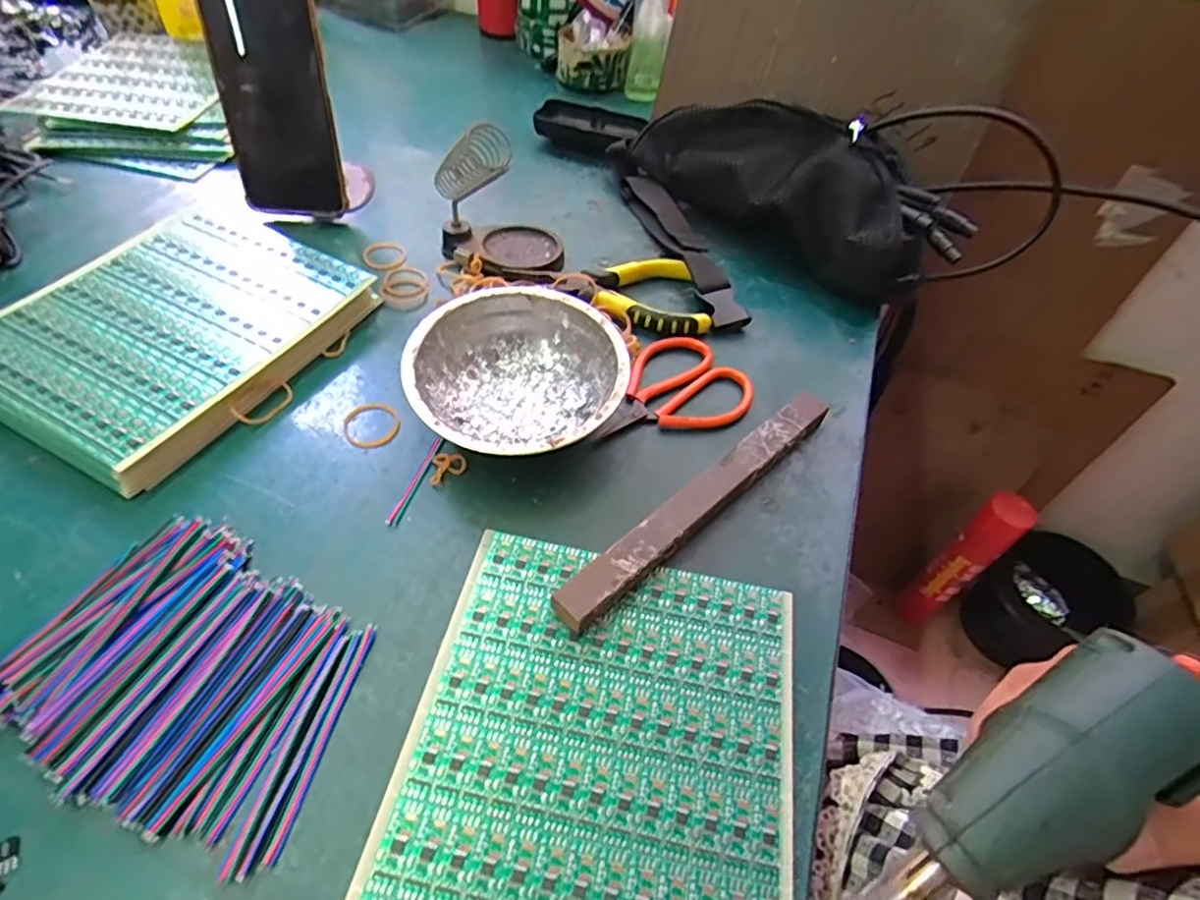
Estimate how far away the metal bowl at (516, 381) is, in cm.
37.8
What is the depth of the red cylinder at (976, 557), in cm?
99.5
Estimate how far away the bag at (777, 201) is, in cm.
51.3
